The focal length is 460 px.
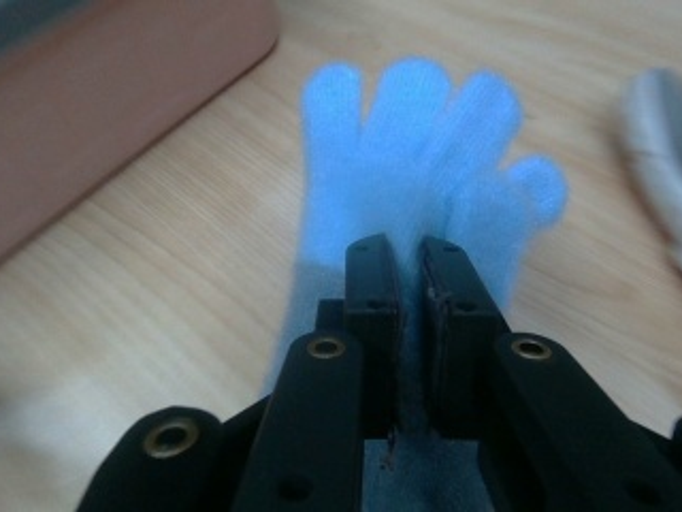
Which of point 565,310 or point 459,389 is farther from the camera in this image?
point 565,310

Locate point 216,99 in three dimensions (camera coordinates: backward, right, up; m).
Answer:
(-0.241, -0.064, 0.081)

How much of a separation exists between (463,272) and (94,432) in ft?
0.479

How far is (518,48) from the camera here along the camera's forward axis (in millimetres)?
244

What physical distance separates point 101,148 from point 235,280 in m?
0.086

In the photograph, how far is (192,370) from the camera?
172 millimetres

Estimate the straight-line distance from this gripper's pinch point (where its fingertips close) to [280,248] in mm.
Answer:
91

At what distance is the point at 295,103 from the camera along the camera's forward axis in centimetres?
23.5

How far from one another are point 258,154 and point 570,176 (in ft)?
0.465

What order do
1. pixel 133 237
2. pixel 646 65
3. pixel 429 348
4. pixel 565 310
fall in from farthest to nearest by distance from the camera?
1. pixel 646 65
2. pixel 133 237
3. pixel 565 310
4. pixel 429 348

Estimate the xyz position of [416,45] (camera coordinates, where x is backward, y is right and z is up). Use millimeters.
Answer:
(-250, 41, 114)

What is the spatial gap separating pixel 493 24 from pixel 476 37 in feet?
0.049

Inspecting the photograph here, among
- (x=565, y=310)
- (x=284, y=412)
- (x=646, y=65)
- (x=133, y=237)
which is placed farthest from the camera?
(x=646, y=65)

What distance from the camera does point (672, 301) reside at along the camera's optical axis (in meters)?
0.169

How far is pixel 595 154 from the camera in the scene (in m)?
0.205

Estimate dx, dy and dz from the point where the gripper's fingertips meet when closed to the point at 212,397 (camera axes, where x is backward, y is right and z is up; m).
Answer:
(-0.054, -0.058, -0.044)

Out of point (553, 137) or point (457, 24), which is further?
point (457, 24)

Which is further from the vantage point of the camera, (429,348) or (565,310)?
(565,310)

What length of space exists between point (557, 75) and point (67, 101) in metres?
0.224

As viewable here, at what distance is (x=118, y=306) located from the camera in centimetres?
18.7

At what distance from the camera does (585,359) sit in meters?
0.162

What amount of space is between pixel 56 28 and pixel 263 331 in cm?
12.6

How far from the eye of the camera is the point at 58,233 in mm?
207

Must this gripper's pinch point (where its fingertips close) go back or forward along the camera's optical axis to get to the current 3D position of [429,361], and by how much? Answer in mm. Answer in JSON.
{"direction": "back", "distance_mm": 29}

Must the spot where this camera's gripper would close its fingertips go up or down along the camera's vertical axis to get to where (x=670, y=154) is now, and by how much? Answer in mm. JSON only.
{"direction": "up", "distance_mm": 45}

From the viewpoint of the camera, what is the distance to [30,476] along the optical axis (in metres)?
0.158

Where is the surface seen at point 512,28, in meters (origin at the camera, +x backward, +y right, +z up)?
(-0.252, 0.095, 0.126)
